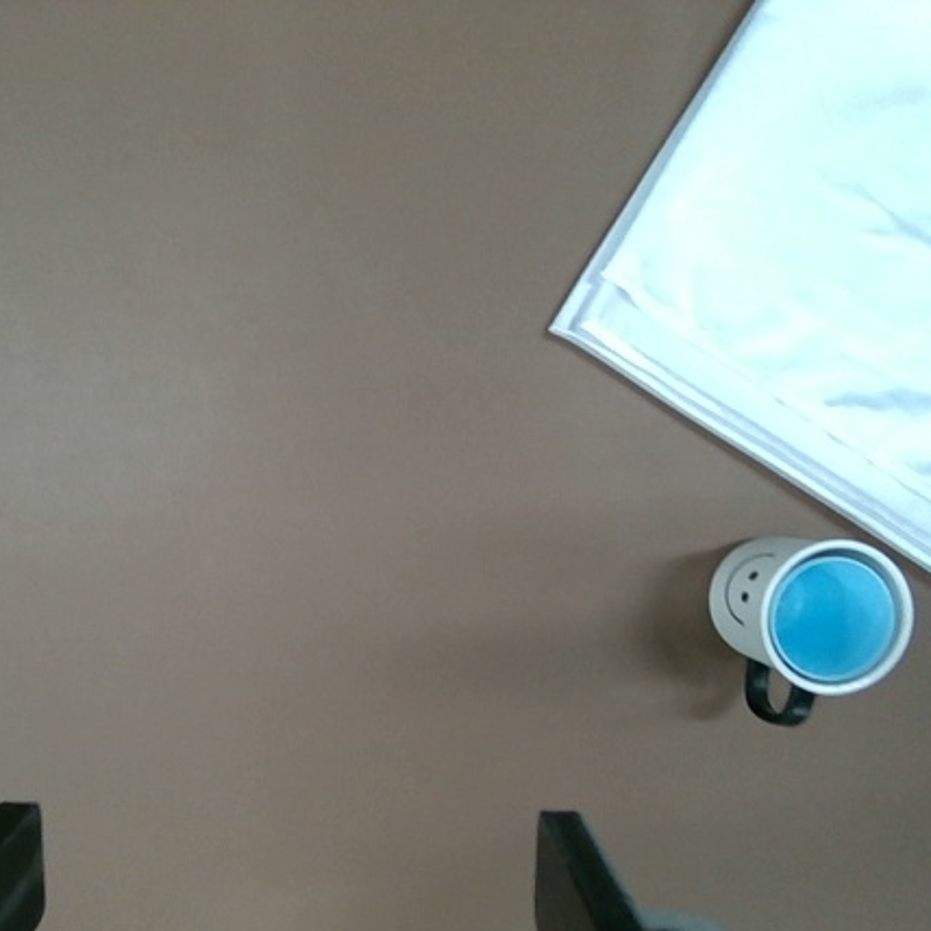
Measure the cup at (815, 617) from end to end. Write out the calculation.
Physical size ≈ 10.2 cm
Edges: (782, 539), (848, 692)
Apparent size = √((848 − 782)² + (692 − 539)²) = 167 px
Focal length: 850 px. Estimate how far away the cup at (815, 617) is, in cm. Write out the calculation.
Distance from the camera = focal length × physical size / apparent size = 850 × 10.2 / 167 = 51.9 cm
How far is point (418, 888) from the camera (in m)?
0.620
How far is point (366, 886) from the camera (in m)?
0.620
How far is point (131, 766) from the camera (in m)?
0.605
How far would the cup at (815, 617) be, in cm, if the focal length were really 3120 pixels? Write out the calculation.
Distance from the camera = focal length × physical size / apparent size = 3120 × 10.2 / 167 = 190.6 cm
